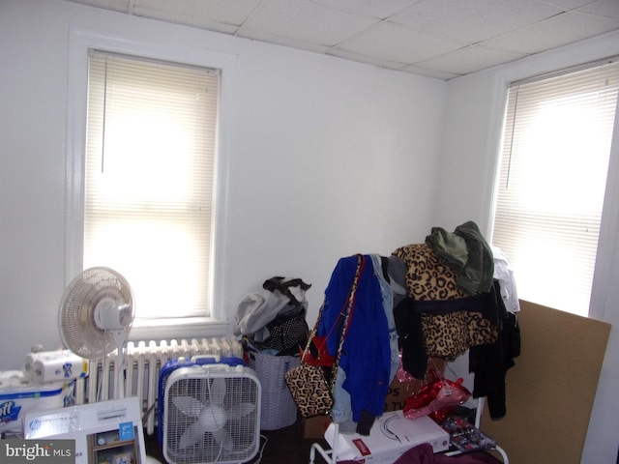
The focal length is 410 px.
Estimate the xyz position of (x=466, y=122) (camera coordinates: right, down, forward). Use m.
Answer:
(1.21, -0.85, 3.19)

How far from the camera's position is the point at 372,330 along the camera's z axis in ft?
6.10

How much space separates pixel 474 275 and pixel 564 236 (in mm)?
977

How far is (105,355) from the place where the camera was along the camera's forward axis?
189cm

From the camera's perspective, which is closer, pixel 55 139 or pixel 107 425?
pixel 107 425

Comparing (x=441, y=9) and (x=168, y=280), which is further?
(x=168, y=280)

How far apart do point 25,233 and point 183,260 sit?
0.89 m

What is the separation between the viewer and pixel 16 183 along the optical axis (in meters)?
2.30

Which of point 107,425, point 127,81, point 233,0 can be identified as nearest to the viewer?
point 107,425

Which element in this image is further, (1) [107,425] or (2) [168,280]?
(2) [168,280]

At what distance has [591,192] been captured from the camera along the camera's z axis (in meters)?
2.37

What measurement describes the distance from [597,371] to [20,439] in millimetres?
2695

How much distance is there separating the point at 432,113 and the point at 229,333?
2.35m

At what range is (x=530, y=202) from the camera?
2.72 meters

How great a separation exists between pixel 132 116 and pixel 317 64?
1.29 meters

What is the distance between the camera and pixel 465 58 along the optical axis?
9.23 ft

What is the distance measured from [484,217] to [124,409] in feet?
8.38

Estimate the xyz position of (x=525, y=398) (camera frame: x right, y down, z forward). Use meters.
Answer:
(1.28, 0.99, 2.45)

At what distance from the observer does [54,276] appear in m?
2.43

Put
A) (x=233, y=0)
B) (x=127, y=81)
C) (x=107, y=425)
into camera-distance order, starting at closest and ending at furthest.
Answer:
(x=107, y=425) < (x=233, y=0) < (x=127, y=81)

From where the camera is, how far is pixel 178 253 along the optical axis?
276 centimetres

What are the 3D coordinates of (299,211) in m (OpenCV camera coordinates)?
(-0.07, -0.15, 2.98)

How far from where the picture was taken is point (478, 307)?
2.01 m
